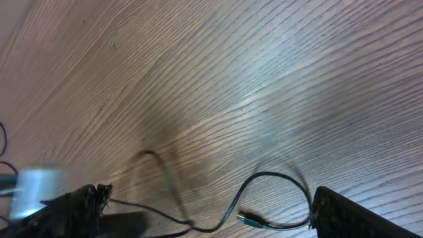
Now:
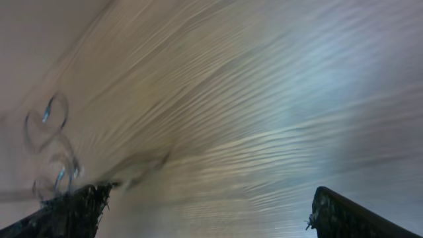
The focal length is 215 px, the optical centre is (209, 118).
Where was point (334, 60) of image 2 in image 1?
[258, 37]
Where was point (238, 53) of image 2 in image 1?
[171, 44]
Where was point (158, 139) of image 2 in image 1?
[110, 144]
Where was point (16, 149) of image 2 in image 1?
out of view
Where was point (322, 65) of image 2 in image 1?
[249, 44]
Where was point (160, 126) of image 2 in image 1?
[110, 130]
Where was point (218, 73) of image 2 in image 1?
[155, 67]
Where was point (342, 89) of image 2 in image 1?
[269, 64]
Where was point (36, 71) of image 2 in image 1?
out of view
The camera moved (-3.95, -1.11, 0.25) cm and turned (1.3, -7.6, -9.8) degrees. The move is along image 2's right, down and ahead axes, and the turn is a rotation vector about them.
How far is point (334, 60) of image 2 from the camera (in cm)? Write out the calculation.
In image 1: (258, 37)
Lens distortion: small
Without the rotation = (258, 37) rotated by (-1.3, 7.6, 9.8) degrees = (302, 51)
Shift in x = 302 - 334 = -32 px
Pixels from centre = 302 - 209 = 93 px
Depth = (focal length * move right - pixels from centre * move ahead) / shift = (215 * (-3.95) - 93 * 0.25) / (-32) = (-849.25 - 23.25) / (-32) = -872.5 / (-32) = 27.3 cm
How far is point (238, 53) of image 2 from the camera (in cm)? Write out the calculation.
In image 1: (171, 44)
Lens distortion: small
Without the rotation = (171, 44) rotated by (-1.3, 7.6, 9.8) degrees = (212, 47)
Shift in x = 212 - 238 = -26 px
Pixels from centre = 212 - 209 = 3 px
Depth = (focal length * move right - pixels from centre * move ahead) / shift = (215 * (-3.95) - 3 * 0.25) / (-26) = (-849.25 - 0.75) / (-26) = -850 / (-26) = 32.7 cm
